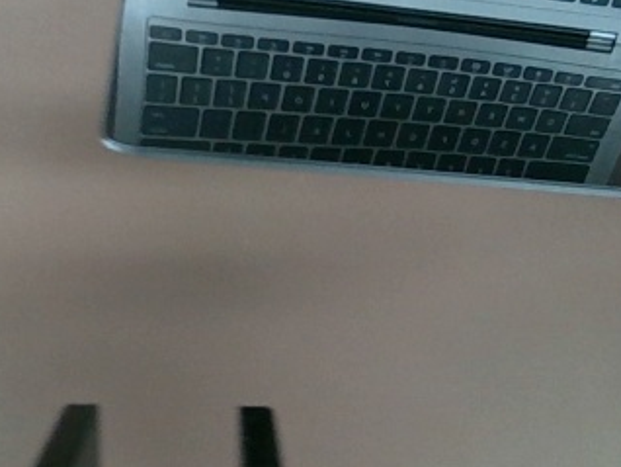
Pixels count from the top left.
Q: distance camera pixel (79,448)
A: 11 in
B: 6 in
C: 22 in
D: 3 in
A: B: 6 in
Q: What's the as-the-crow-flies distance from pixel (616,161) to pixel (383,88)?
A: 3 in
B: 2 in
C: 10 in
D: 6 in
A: A: 3 in
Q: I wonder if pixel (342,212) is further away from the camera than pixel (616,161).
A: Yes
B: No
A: A: Yes
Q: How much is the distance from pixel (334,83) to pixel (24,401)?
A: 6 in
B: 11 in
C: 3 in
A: B: 11 in
